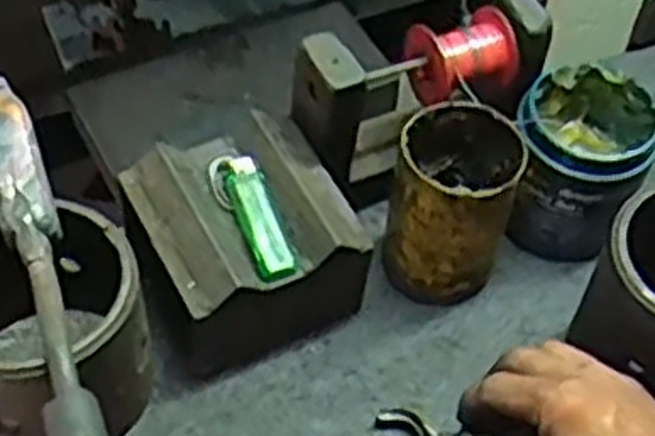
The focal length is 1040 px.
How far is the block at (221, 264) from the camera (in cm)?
65.2
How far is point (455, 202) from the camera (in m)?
0.634
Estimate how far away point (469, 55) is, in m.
0.641
